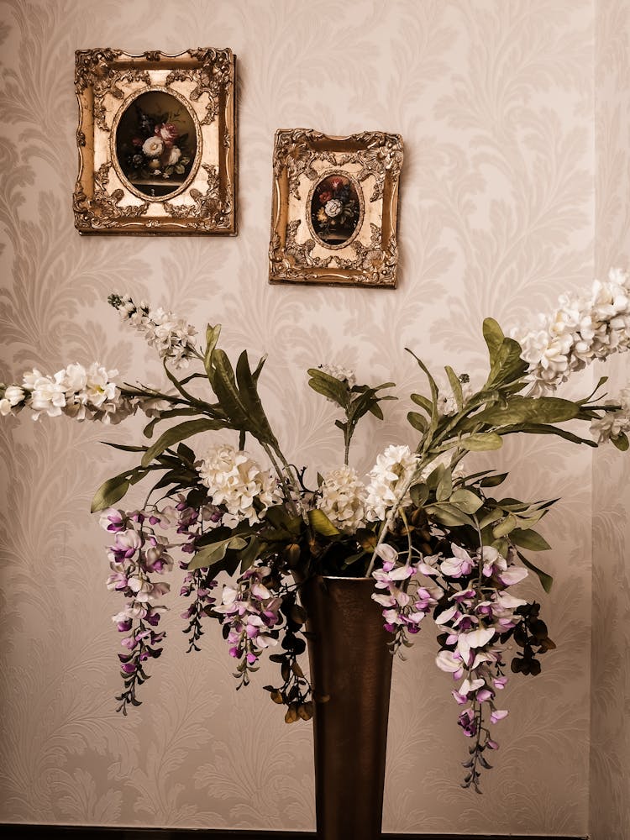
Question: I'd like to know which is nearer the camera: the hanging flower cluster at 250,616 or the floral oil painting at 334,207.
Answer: hanging flower cluster

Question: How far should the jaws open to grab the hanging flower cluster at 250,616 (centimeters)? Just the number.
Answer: 10.4

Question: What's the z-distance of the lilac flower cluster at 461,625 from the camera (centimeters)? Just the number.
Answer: 149.5

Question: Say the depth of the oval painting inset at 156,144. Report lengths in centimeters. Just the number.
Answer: 210.2

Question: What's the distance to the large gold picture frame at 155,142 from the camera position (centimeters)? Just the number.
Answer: 210.2

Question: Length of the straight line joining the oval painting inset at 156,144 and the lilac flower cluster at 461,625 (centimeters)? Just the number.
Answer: 121.0

